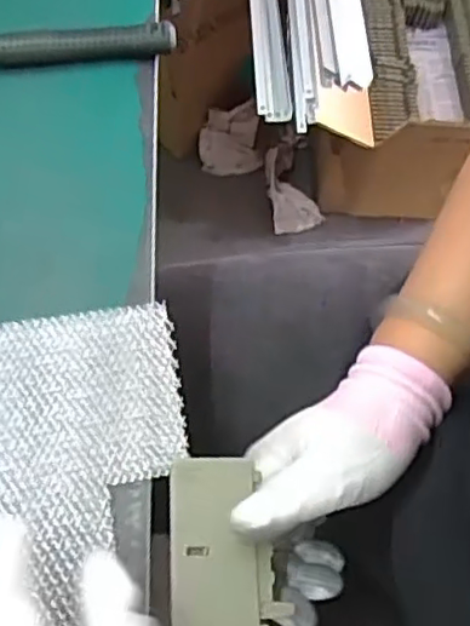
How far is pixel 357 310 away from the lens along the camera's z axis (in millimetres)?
552

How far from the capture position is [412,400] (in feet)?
1.301

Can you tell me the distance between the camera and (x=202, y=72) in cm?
115.6

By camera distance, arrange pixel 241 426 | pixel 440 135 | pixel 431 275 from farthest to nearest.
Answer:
pixel 440 135 > pixel 241 426 > pixel 431 275

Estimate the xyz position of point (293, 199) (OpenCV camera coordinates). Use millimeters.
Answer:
(96, -188, 1222)

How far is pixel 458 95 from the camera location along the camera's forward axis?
105.6 centimetres

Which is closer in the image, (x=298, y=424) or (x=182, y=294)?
(x=298, y=424)

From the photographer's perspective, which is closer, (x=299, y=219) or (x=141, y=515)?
(x=141, y=515)

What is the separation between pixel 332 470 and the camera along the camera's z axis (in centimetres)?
36.9

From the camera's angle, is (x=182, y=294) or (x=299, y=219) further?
(x=299, y=219)

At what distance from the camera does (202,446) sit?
21.93 inches

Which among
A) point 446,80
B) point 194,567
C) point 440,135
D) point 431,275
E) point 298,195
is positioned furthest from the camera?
point 298,195

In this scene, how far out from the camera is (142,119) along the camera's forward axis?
45.6 centimetres

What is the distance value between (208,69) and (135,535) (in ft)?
3.051

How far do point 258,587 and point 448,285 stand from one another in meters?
0.185

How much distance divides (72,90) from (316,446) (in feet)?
0.858

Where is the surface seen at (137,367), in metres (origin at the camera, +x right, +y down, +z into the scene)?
(-0.051, 0.028, 0.393)

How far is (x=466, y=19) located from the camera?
1.069 meters

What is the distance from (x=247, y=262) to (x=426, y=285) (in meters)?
0.206

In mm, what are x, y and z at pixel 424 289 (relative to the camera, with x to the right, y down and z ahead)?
(104, -13, 419)

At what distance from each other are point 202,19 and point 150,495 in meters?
0.936

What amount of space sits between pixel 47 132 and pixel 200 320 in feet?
0.608

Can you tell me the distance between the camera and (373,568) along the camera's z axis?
0.459 m
